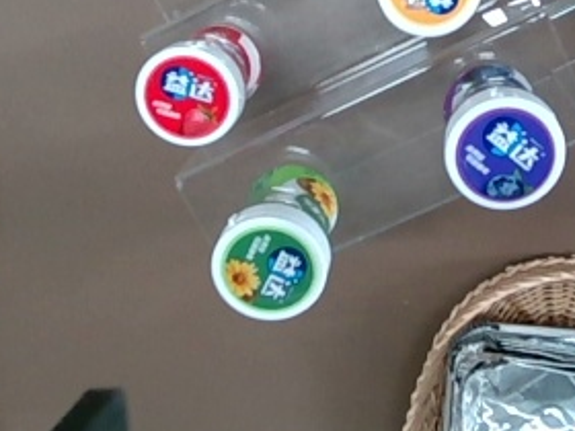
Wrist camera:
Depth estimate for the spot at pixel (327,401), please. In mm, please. Roughly 675mm from the viewpoint.
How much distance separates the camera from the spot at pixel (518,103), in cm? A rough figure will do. 35cm.
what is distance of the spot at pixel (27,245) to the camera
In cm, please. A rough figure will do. Roughly 66cm.
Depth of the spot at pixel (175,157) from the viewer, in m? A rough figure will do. Estimated at 0.62m.
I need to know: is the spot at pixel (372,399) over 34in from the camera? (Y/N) N
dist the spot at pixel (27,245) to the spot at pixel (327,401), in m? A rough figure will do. Looks like 0.26m.
